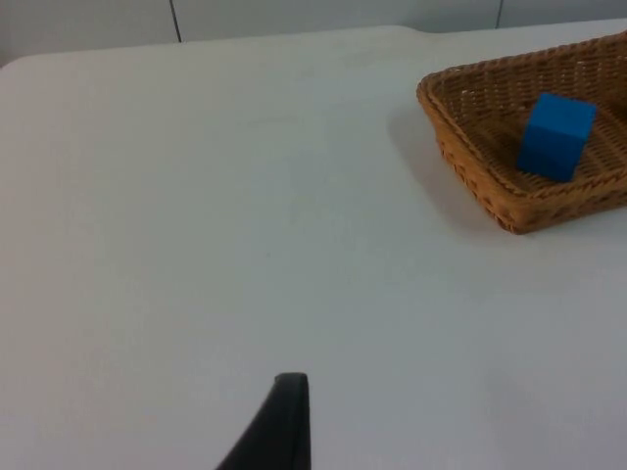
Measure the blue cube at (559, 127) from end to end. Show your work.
Real size ≈ 6.8 cm
Edges: (544, 176), (568, 99)
Apparent size = √((568 − 544)² + (176 − 99)²) = 81 px
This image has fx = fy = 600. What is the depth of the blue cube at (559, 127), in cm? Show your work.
Depth = focal length × real size ÷ apparent size = 600 × 6.8 ÷ 81 = 50.4 cm
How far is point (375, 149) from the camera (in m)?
0.599
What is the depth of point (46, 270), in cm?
50.7
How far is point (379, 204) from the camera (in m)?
0.549
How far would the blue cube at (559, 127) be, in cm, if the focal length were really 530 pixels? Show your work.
Depth = focal length × real size ÷ apparent size = 530 × 6.8 ÷ 81 = 44.5 cm
